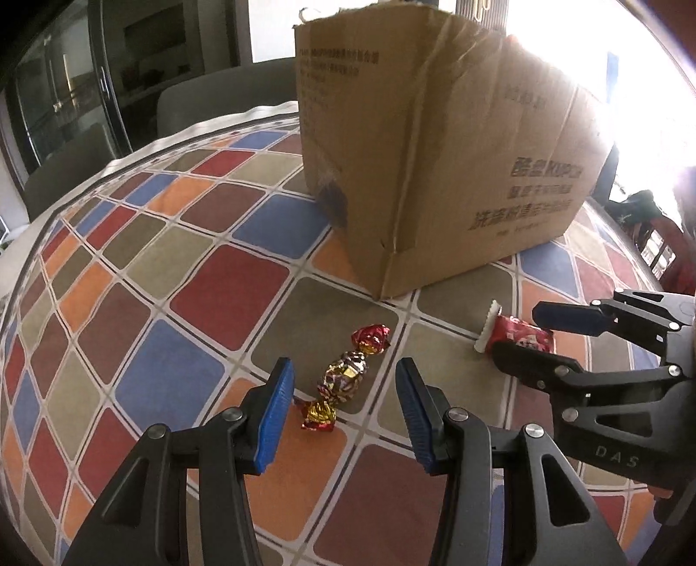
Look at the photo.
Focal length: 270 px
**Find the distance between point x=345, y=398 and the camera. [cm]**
approximately 11.9cm

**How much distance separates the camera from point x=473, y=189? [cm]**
approximately 10.5cm

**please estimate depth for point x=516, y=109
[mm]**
approximately 72mm

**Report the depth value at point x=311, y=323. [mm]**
approximately 156mm

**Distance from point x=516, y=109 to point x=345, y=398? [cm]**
approximately 15.0cm

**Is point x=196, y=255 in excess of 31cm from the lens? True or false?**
false

